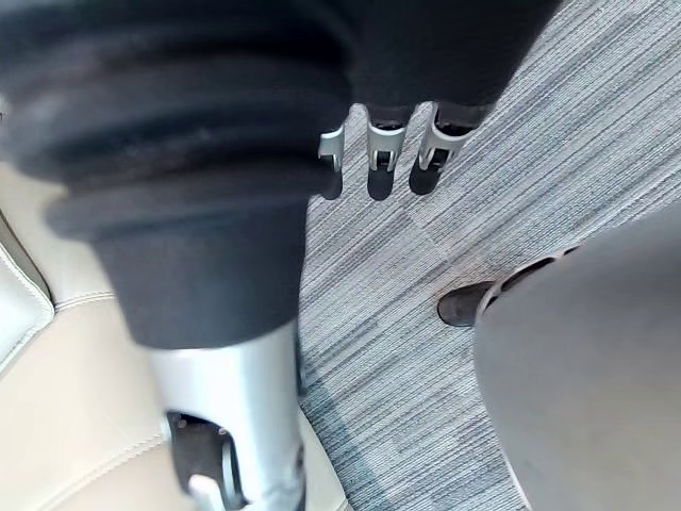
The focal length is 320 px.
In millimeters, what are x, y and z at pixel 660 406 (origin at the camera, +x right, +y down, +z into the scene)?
(127, 54, 121)

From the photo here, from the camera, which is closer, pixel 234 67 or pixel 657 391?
pixel 234 67

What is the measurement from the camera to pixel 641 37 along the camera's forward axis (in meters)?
0.52

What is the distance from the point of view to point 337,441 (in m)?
0.63

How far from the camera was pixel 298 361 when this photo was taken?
0.205 ft

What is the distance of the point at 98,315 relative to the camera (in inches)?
16.39

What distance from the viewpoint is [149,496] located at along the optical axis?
32.5 centimetres

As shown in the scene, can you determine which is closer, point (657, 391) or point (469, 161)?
point (657, 391)

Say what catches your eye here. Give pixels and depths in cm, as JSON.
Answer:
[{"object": "cream sofa", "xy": [48, 437], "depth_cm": 36.8}]

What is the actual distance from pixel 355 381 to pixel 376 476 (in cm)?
16.8

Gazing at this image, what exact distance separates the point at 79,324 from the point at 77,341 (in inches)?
0.84

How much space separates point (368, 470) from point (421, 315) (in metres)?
0.30

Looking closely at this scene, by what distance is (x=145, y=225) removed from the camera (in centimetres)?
4.5

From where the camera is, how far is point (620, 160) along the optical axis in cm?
50.3

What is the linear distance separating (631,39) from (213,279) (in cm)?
80.6

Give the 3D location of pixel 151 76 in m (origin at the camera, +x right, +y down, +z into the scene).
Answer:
(-0.023, -0.024, 0.040)

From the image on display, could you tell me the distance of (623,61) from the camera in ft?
1.72

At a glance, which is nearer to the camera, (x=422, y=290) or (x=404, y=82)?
(x=404, y=82)
